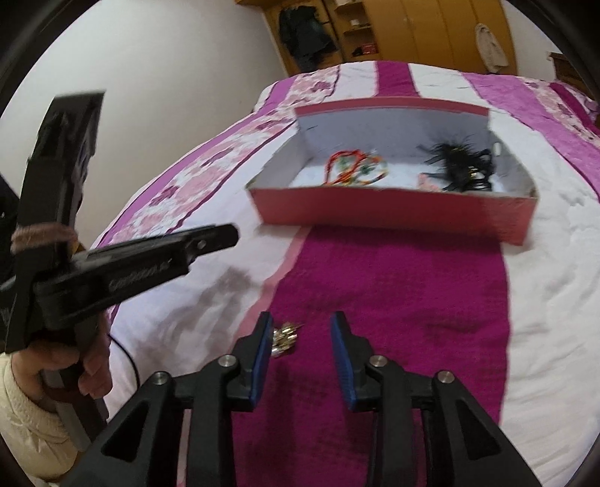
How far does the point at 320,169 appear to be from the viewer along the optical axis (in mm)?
299

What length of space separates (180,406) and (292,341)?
3.47 inches

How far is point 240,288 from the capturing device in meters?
0.188

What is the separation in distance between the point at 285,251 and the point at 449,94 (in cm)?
88.6

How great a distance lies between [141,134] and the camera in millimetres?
1178

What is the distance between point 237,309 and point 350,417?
0.380 ft

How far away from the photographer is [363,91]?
741 mm

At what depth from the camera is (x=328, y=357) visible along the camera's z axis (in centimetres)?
13.0

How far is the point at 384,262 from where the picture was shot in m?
0.165

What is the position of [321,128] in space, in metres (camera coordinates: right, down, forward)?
(0.031, -0.186, 0.287)

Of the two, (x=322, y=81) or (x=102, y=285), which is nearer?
(x=102, y=285)

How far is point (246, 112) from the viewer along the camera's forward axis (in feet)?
6.749

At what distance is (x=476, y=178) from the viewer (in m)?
0.173

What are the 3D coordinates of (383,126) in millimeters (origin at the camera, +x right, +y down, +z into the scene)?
(111, -177, 253)

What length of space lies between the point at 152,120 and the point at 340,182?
1773 millimetres

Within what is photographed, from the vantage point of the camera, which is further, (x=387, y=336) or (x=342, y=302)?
(x=342, y=302)

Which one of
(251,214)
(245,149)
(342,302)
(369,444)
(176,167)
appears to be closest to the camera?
(369,444)

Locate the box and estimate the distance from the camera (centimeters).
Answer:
[393,209], 16.7 centimeters
